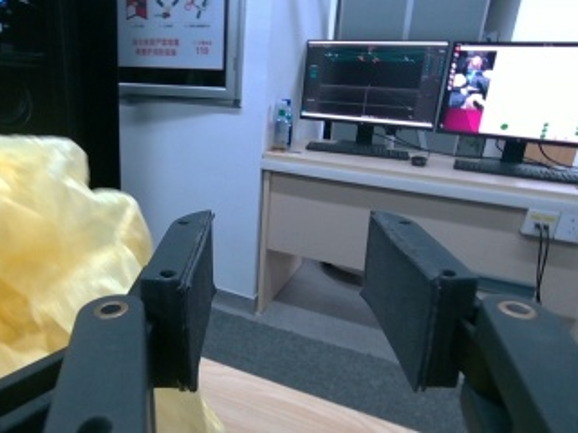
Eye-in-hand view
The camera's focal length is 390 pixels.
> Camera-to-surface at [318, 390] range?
From the lens, the surface at [318, 390] is about 4.5ft away.
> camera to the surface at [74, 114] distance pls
The surface at [74, 114] is at a depth of 4.7ft.
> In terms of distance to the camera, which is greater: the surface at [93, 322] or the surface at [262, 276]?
For the surface at [93, 322] versus the surface at [262, 276], the deeper object is the surface at [262, 276].
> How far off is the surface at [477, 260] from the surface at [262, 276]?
A straight line from the surface at [262, 276] to the surface at [477, 260] would be 2.7ft long.
